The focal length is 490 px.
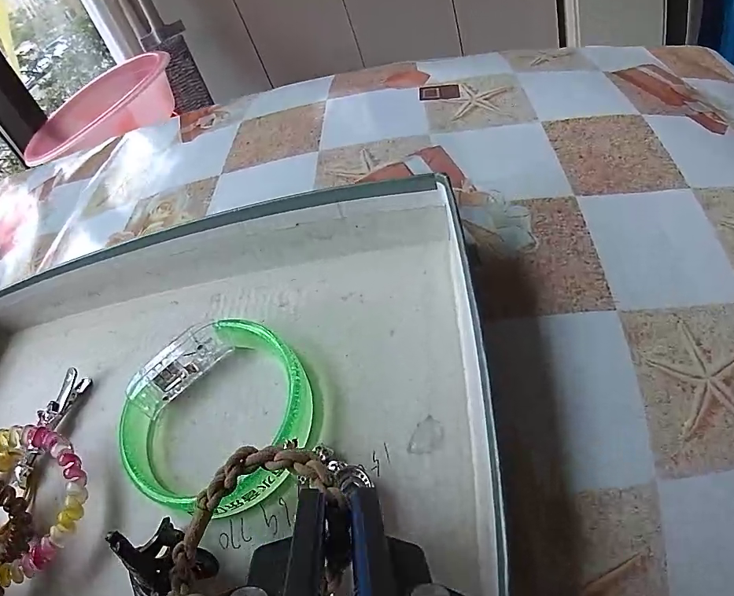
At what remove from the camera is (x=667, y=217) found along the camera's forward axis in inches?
7.36

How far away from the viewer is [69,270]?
8.40 inches

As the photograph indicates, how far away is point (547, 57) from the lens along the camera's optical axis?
1.002ft

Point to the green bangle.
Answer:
[220,408]

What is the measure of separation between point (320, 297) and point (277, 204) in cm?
4.3

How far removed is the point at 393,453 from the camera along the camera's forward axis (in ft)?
0.485

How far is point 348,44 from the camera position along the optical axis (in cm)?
128.6

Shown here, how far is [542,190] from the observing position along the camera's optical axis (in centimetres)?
21.4

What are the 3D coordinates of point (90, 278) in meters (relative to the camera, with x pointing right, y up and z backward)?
(-0.139, 0.015, -0.217)

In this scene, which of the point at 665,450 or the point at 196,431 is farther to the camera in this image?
the point at 196,431

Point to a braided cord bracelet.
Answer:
(239, 487)

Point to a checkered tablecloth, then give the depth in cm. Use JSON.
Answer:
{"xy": [700, 349], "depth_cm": 14.7}

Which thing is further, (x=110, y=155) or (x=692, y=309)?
(x=110, y=155)

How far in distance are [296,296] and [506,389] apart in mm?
93

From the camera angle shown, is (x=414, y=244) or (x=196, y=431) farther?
(x=414, y=244)

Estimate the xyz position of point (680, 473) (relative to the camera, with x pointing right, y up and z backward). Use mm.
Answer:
(101, -50, -123)

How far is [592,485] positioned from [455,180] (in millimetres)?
155

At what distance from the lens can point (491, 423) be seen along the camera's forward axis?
0.387 feet

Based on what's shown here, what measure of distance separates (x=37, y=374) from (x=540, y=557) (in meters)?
0.251

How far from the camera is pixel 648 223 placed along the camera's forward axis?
0.187 m
